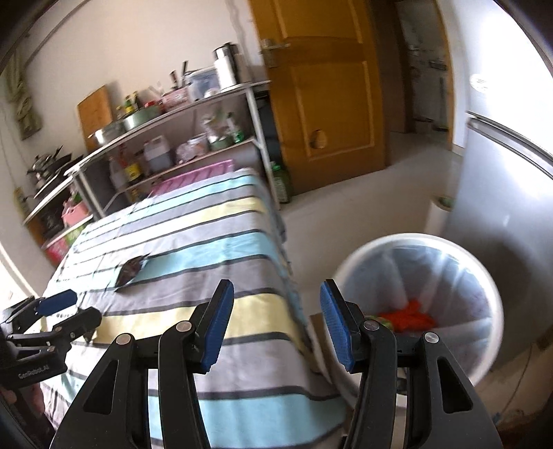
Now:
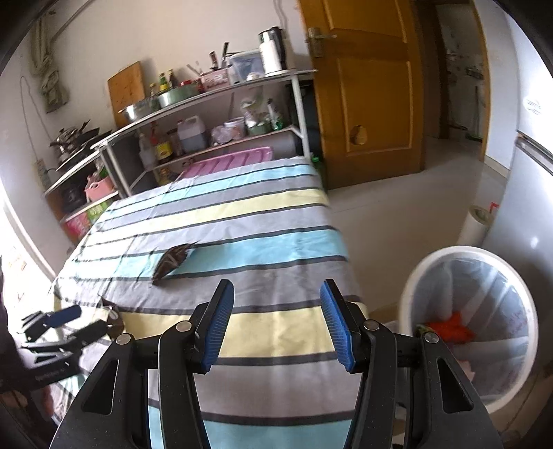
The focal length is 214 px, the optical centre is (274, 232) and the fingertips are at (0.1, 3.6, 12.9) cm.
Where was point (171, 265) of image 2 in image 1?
[129, 274]
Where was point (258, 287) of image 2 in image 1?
[191, 286]
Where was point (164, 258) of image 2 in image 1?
[123, 269]
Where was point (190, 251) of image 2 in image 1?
[144, 262]
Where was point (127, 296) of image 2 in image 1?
[98, 304]
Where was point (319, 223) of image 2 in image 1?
[248, 228]
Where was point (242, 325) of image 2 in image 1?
[178, 317]
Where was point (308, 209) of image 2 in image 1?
[241, 216]
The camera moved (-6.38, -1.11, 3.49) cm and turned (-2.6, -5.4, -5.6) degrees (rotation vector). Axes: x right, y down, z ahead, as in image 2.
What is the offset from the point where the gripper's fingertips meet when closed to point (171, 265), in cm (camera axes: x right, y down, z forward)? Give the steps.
In image 1: (129, 274)
Lens distortion: too large to triangulate
Depth ≈ 24.5 cm
Right of the camera ≈ -13.0 cm
Down from the camera ≈ 4.1 cm
From the fingertips = (right, down, depth) - fingertips = (-13.0, 4.1, 24.5) - (0.1, 3.6, 12.9) = (-13.1, 0.5, 11.6) cm
Would the fingertips close on that exact spot? no
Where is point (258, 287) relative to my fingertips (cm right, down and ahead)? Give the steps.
In image 1: (191, 286)
Lens distortion: too large to triangulate
Depth ≈ 20.7 cm
Right of the camera ≈ -1.6 cm
Down from the camera ≈ 5.5 cm
From the fingertips = (right, down, depth) - fingertips = (-1.6, 5.5, 20.7) - (0.1, 3.6, 12.9) = (-1.7, 1.9, 7.8) cm
Would the fingertips close on that exact spot? no
